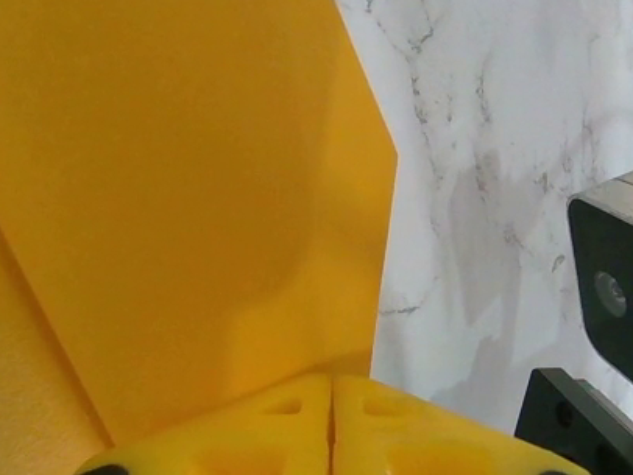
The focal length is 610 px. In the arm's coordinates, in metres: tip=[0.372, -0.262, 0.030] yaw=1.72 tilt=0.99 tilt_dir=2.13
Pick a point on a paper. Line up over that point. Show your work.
Paper: at (113, 126)
Going straight down, the gripper lands at: (245, 375)
Error right in the image ≈ -0.027 m
Error up in the image ≈ 0.043 m
Image right, in the arm's axes = (cos(yaw), sin(yaw)) = (cos(1.72), sin(1.72)) = (-0.149, 0.989)
Image up, in the arm's axes = (-sin(yaw), cos(yaw)) = (-0.989, -0.149)
Move = error right × image right + error up × image up = -0.027 × (-0.149, 0.989) + 0.043 × (-0.989, -0.149) = (-0.039, -0.033) m
Target = tip + move = (0.372, -0.262) + (-0.039, -0.033) = (0.333, -0.295) m
Distance to move = √((-0.039)² + (-0.033)²) = 0.051 m
Already lined up (within 0.02 m)? 0.051 ≥ 0.02, so no
